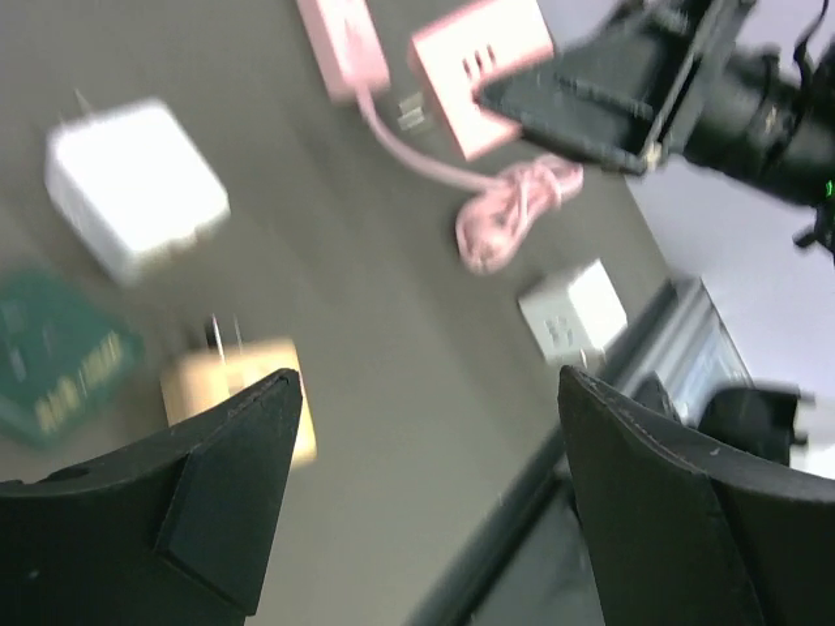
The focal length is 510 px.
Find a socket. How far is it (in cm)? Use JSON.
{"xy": [488, 39], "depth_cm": 23.4}
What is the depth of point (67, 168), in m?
0.216
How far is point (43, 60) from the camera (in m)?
0.268
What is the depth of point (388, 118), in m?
0.410
